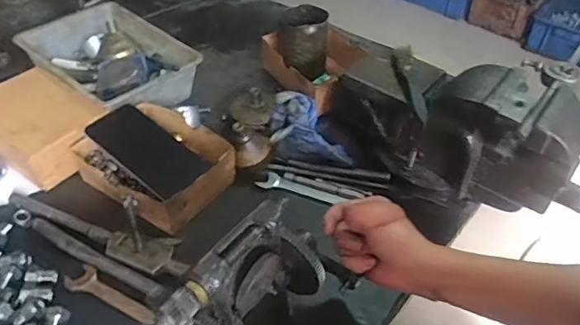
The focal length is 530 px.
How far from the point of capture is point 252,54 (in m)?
0.919

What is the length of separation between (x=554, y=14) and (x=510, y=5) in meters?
0.196

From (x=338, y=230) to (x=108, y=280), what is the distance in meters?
0.255

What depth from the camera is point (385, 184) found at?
26.88 inches

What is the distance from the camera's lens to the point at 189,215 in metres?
0.619

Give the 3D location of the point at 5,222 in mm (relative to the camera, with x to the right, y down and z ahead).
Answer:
(-337, 71, 626)

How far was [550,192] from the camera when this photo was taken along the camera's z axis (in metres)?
0.619

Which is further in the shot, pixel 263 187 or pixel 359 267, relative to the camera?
pixel 263 187

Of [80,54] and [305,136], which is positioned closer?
[305,136]

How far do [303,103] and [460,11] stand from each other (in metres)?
1.908

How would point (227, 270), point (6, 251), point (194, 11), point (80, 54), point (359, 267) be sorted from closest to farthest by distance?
point (227, 270)
point (359, 267)
point (6, 251)
point (80, 54)
point (194, 11)

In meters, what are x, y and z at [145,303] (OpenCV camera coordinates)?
(-0.150, 0.146, 0.545)

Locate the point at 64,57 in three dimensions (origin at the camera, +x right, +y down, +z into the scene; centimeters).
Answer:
(-36.8, -17.2, 86.4)

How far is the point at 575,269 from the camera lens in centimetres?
46.9

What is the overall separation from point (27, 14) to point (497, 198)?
0.866m

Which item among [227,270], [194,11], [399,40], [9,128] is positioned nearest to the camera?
[227,270]

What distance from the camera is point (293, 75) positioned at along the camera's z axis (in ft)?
2.606

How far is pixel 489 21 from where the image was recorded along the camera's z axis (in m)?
2.270

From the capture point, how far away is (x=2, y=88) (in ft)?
2.434

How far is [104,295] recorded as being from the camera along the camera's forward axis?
555 mm

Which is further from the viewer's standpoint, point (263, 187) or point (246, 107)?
point (246, 107)

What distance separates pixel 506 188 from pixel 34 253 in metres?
0.562

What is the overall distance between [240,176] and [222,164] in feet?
0.185
